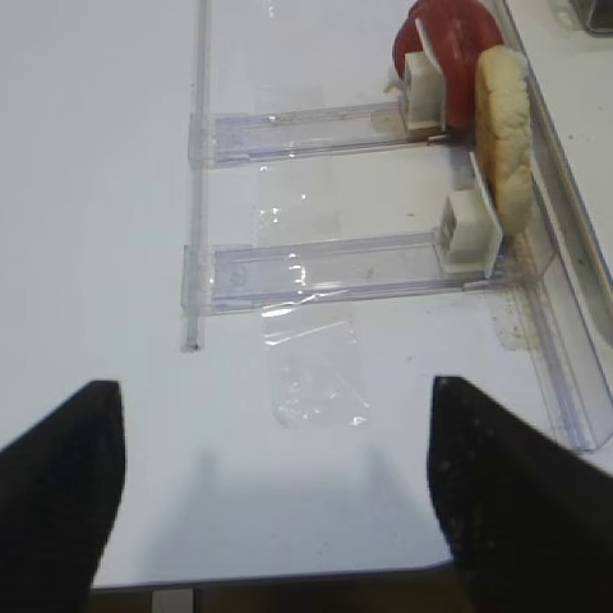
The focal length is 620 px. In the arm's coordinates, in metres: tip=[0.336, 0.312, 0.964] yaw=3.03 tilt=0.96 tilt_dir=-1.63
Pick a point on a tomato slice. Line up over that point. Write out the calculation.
Tomato slice: pixel (459, 26)
Going straight down, the gripper lands at: (299, 561)
Error right in the picture ≈ 0.091 m
Error up in the picture ≈ 0.244 m
Picture right, in the arm's axes = (cos(yaw), sin(yaw)) = (cos(3.03), sin(3.03)) = (-0.994, 0.111)
Picture up, in the arm's axes = (-sin(yaw), cos(yaw)) = (-0.111, -0.994)
Move = error right × picture right + error up × picture up = 0.091 × (-0.994, 0.111) + 0.244 × (-0.111, -0.994) = (-0.118, -0.232) m
New position = tip + move = (0.336, 0.312) + (-0.118, -0.232) = (0.218, 0.080) m
Distance to move = √((-0.118)² + (-0.232)²) = 0.260 m
Lined up to begin with (within 0.02 m)? 0.260 ≥ 0.02, so no
